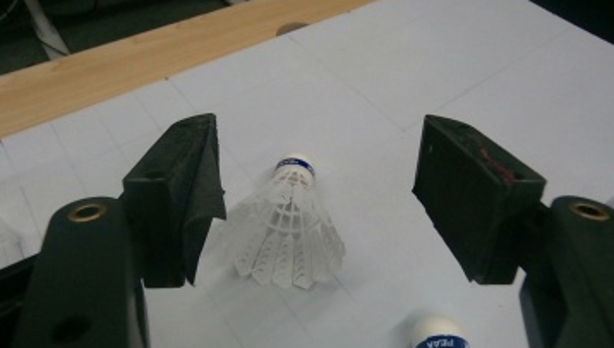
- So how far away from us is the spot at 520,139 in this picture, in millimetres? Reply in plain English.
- The range from the camera to the spot at 520,139 is 292 mm.
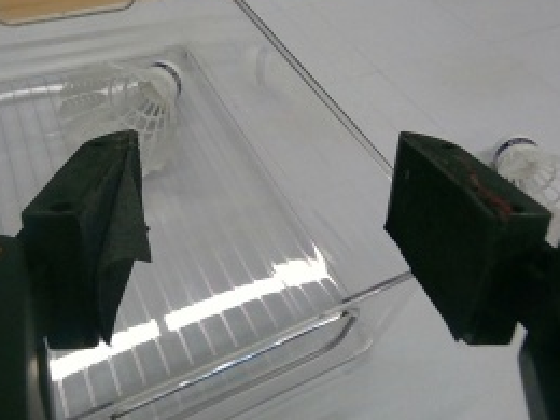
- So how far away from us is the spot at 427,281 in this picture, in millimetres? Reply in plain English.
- The range from the camera to the spot at 427,281 is 100 mm.
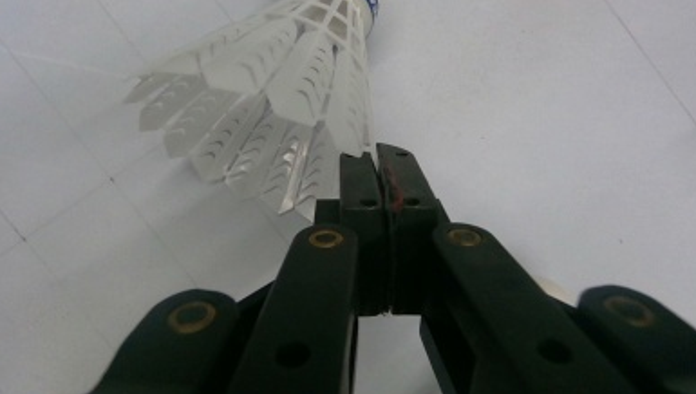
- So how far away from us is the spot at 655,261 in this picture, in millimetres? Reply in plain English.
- The range from the camera to the spot at 655,261 is 143 mm.
